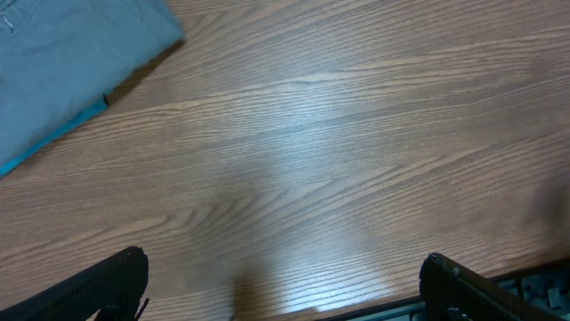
Query: Relative to the gripper, where exactly is the grey cloth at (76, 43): left/right, above/below, ahead/behind? Answer in a sentence.
Result: Go 0.256m left, 0.047m up and 0.306m forward.
